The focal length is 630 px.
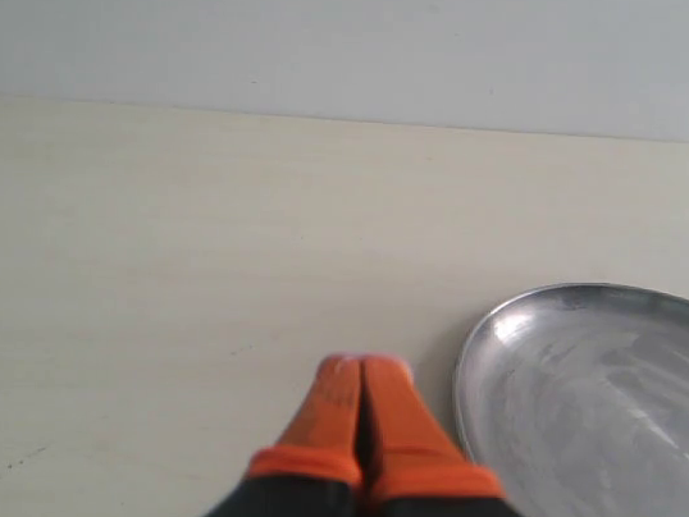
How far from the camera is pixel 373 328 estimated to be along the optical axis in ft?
1.332

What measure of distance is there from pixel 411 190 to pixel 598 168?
0.214 meters

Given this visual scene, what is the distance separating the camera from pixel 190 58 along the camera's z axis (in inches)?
24.65

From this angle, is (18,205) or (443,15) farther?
(443,15)

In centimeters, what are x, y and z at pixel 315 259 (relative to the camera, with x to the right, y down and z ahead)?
(-2.1, 0.0, 46.2)

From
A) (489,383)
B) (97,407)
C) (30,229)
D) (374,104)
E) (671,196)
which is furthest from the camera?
(374,104)

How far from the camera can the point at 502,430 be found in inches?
13.49

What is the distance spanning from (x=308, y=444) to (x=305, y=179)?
48.2 cm

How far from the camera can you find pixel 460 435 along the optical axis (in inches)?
13.12

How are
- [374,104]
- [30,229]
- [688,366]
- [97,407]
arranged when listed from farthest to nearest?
[374,104]
[30,229]
[688,366]
[97,407]

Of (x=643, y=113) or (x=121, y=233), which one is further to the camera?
(x=643, y=113)

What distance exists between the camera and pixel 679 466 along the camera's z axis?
0.338 metres

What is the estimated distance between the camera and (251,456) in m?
0.319

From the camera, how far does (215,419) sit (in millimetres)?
337

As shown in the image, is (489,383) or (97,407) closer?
(97,407)

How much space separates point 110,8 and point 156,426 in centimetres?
43.3

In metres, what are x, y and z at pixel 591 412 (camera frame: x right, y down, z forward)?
(0.141, 0.088, 0.362)

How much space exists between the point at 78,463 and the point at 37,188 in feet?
0.895

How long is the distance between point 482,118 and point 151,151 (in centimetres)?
34.6

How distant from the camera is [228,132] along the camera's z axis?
622 mm

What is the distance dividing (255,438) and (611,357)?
0.746 feet

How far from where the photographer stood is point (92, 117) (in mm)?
619

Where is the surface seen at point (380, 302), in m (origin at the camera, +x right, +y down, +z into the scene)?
(0.025, 0.030, 0.428)
